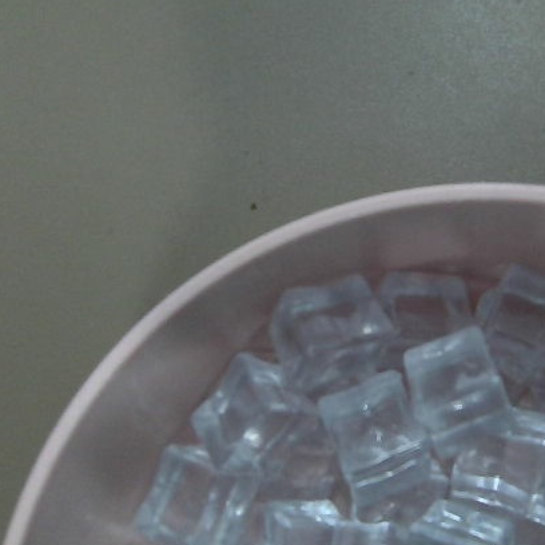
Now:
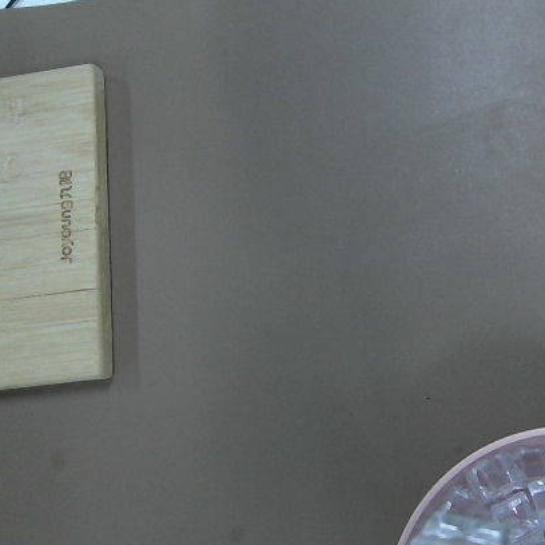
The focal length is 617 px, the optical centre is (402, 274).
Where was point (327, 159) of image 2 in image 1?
out of view
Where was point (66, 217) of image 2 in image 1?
out of view
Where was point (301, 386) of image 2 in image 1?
[21, 181]
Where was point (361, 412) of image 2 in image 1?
[128, 230]
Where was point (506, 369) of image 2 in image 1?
[405, 157]
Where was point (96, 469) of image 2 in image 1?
out of view
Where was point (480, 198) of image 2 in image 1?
out of view
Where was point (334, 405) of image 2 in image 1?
[80, 217]
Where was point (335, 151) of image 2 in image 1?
out of view
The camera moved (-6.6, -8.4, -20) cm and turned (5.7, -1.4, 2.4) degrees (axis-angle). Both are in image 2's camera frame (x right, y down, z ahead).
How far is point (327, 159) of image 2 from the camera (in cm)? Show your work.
Same point in image 1: out of view, so can't triangulate
Depth by eye ≈ 45.9 cm
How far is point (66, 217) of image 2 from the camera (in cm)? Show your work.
Same point in image 1: out of view, so can't triangulate
Depth by eye ≈ 45.6 cm
